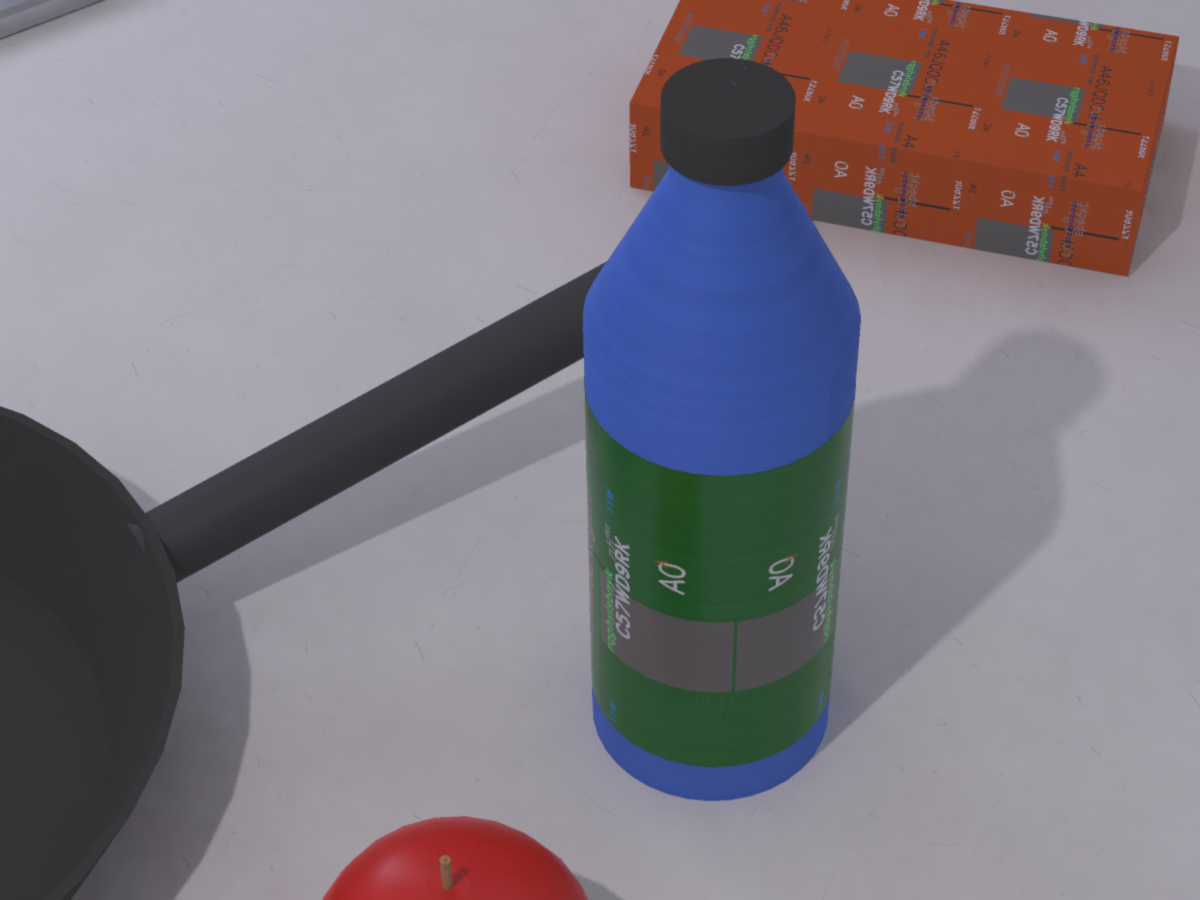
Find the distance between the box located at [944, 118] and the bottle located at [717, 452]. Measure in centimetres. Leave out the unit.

28.7

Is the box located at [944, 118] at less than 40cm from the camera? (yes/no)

no

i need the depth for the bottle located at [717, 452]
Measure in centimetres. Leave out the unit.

56.5

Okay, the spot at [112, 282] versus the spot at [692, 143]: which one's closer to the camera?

spot at [692, 143]

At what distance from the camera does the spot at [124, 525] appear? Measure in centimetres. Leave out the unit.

68.0

